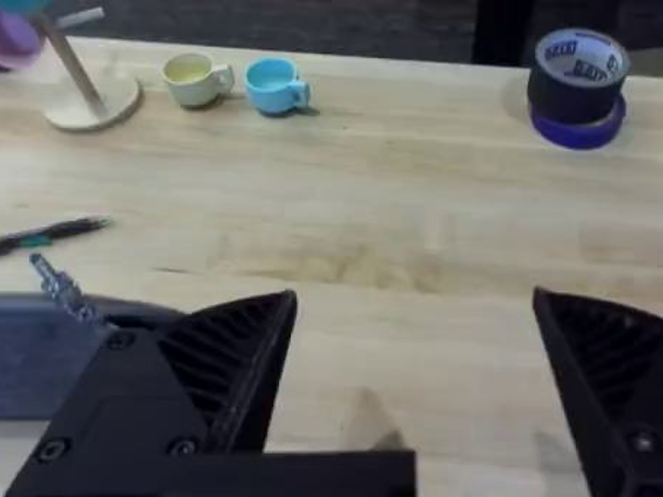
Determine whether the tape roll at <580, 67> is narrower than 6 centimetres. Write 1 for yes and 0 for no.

0

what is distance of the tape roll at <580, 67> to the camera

58 centimetres

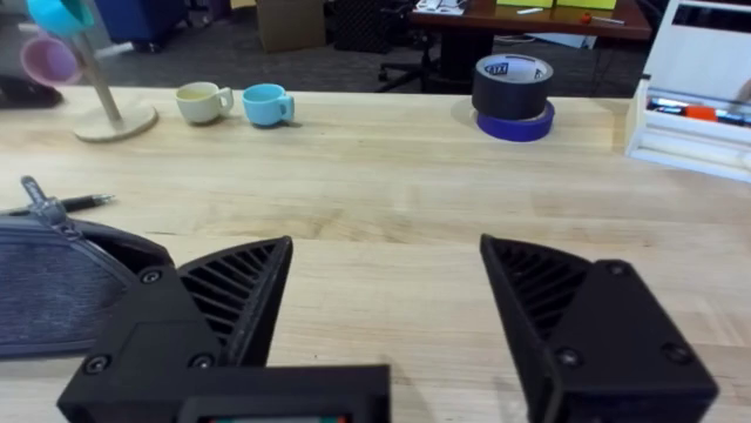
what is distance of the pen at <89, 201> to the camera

44 centimetres

